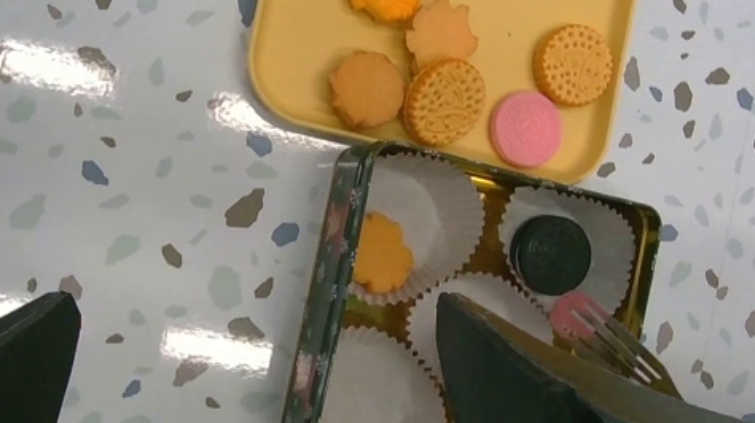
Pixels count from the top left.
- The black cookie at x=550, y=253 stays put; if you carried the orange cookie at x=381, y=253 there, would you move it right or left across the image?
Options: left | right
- right
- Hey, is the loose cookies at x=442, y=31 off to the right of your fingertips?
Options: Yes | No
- Yes
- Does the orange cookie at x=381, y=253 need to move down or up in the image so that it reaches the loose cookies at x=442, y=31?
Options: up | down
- up
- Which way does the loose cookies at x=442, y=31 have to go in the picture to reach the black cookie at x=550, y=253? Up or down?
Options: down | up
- down
